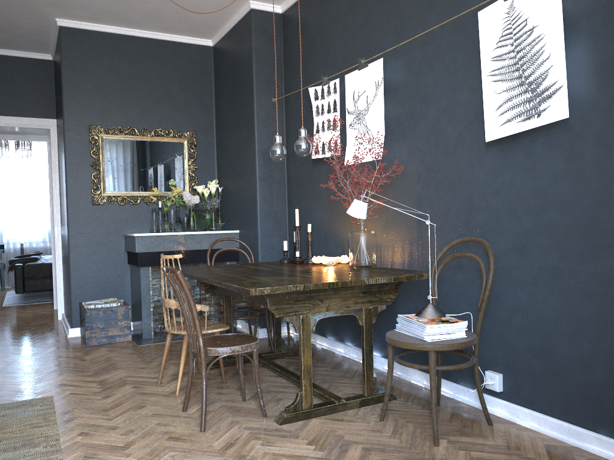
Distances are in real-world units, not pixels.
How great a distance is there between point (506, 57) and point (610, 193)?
2.67 ft

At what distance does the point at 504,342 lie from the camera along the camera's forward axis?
107 inches

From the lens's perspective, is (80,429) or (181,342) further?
(181,342)

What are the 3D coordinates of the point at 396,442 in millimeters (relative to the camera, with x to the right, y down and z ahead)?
(409, 937, 2441)

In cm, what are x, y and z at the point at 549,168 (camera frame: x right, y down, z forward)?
(112, -32, 245)

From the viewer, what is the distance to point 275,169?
4.86m

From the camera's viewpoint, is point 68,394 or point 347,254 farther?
point 347,254

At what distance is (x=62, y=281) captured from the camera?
604 centimetres

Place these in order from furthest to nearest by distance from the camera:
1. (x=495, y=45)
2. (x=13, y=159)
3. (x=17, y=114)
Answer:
(x=13, y=159) → (x=17, y=114) → (x=495, y=45)

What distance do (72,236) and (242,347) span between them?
309cm

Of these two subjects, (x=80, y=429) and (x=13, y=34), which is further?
(x=13, y=34)

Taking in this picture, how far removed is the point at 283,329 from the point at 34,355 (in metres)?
2.09

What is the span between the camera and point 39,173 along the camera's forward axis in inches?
395

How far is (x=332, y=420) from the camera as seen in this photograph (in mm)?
2730

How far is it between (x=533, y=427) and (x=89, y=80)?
4776 mm

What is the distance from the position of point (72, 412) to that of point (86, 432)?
37 centimetres

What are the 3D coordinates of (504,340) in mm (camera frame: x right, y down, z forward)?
(1012, 523, 2724)

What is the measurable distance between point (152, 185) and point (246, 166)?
1.10 meters

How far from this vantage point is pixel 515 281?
265cm

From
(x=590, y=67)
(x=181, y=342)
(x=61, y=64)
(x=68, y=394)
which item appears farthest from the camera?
(x=61, y=64)

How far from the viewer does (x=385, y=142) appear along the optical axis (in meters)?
3.56

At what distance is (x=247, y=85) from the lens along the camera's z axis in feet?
16.0

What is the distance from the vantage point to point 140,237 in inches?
189
